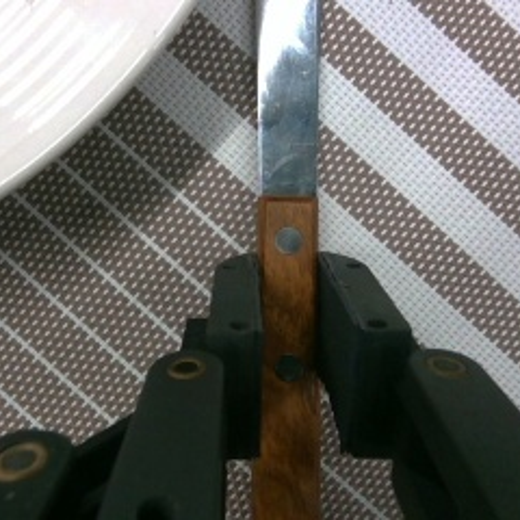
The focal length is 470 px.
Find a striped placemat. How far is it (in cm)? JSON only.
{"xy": [514, 111], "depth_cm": 11.1}
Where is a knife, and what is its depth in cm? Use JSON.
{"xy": [284, 466], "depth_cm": 9.2}
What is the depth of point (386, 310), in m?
0.077
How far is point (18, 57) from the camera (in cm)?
9.2
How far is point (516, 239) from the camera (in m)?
0.113
